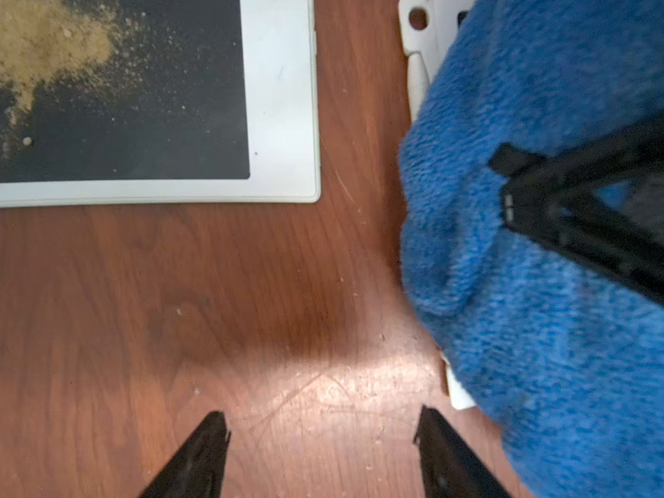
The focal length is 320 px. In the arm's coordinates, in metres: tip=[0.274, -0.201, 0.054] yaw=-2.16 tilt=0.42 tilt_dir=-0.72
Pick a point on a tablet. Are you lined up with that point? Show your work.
Tablet: pixel (126, 70)
Spot straight below the gripper: (320, 362)
Offset right in the image ~ -0.075 m
Offset up in the image ~ 0.112 m
Image right, in the arm's axes = (cos(yaw), sin(yaw)) = (cos(-2.16), sin(-2.16)) = (-0.556, -0.831)
Image up, in the arm's axes = (-sin(yaw), cos(yaw)) = (0.831, -0.556)
Move = offset right * image right + offset up * image up = -0.075 * (-0.556, -0.831) + 0.112 * (0.831, -0.556) = (0.135, 0.000) m
New position = tip + move = (0.274, -0.201) + (0.135, 0.000) = (0.409, -0.201) m
Distance to move = sqrt(0.135**2 + 0.000**2) = 0.135 m
Lined up (within 0.02 m)? 0.135 >= 0.02, so no
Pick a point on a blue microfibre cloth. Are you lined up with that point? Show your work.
Blue microfibre cloth: pixel (639, 416)
Spot straight below the gripper: (320, 362)
Offset right in the image ~ 0.076 m
Offset up in the image ~ 0.011 m (as if seen from straight overhead; perspective puts the point's pixel below the landing spot)
Image right, in the arm's axes = (cos(yaw), sin(yaw)) = (cos(-2.16), sin(-2.16)) = (-0.556, -0.831)
Image up, in the arm's axes = (-sin(yaw), cos(yaw)) = (0.831, -0.556)
Move = offset right * image right + offset up * image up = 0.076 * (-0.556, -0.831) + 0.011 * (0.831, -0.556) = (-0.033, -0.069) m
New position = tip + move = (0.274, -0.201) + (-0.033, -0.069) = (0.241, -0.270) m
Distance to move = sqrt((-0.033)**2 + (-0.069)**2) = 0.076 m
Lined up (within 0.02 m)? 0.076 >= 0.02, so no
